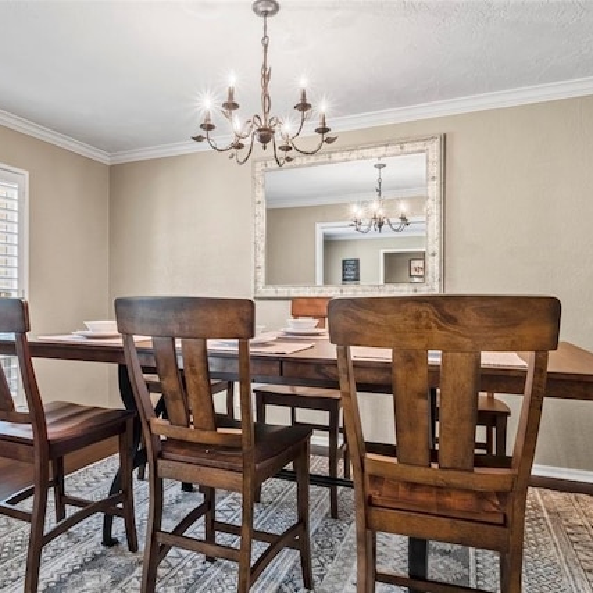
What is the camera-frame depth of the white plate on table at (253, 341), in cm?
209.0
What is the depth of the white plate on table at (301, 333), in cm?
236.3
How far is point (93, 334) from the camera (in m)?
2.363
